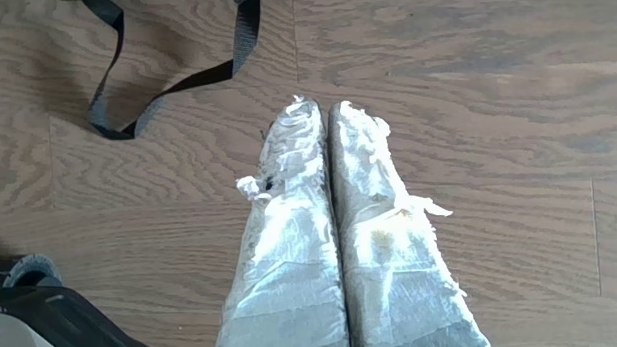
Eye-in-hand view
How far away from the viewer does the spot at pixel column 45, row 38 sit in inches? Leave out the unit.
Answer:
23.4
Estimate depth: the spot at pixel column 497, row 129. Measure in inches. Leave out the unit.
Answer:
22.9
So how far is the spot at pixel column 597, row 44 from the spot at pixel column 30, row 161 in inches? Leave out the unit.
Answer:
25.7
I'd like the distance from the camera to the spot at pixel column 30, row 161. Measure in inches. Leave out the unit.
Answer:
23.5
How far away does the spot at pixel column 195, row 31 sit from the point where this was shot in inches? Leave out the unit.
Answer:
23.2
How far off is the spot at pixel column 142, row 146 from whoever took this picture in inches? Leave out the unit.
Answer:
23.3
